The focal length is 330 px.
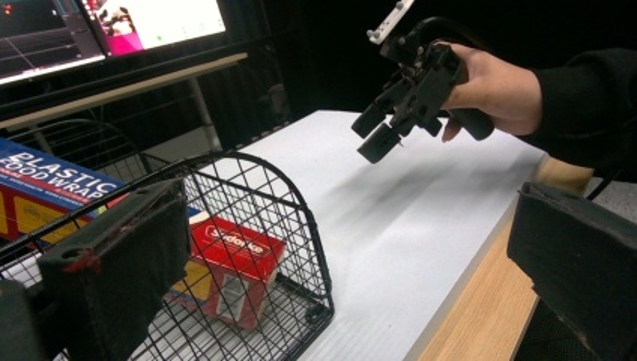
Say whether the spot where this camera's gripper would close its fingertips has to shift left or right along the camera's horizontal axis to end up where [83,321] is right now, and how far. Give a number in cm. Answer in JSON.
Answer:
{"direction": "left", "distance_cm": 4.9}

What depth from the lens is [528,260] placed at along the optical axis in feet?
0.27

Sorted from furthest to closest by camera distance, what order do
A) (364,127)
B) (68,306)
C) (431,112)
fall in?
(364,127), (431,112), (68,306)

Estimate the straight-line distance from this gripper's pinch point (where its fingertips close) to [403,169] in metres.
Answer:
0.36

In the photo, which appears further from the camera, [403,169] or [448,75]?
[403,169]

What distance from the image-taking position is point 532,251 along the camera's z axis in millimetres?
79

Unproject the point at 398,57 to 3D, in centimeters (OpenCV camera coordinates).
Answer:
(7.9, -12.1, 32.2)

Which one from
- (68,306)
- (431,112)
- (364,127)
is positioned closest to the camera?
(68,306)

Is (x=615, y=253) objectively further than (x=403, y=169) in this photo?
No

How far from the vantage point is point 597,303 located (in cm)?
6.4

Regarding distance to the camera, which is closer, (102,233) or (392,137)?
(102,233)

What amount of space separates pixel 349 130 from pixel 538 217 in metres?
0.58

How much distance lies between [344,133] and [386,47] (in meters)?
0.32

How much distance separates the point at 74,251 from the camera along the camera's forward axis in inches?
2.17

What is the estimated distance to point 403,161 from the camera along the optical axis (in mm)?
477

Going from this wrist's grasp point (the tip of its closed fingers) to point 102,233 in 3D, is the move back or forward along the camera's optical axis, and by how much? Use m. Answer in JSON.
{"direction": "back", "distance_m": 0.053}

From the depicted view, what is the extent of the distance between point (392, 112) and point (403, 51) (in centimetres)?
13.3

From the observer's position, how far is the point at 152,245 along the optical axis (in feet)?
0.23

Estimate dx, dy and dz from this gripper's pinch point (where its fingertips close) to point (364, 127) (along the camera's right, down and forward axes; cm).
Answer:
(4.8, -7.5, 29.6)

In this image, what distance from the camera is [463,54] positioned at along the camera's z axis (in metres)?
0.32

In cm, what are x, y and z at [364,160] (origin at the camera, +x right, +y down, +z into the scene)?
(7.1, -3.2, 51.1)

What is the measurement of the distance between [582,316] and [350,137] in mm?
553

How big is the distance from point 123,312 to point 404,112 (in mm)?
281

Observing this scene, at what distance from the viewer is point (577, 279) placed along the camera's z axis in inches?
2.66

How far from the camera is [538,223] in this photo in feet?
0.25

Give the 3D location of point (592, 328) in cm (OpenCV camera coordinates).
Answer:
(5.5, 3.0, 6.5)
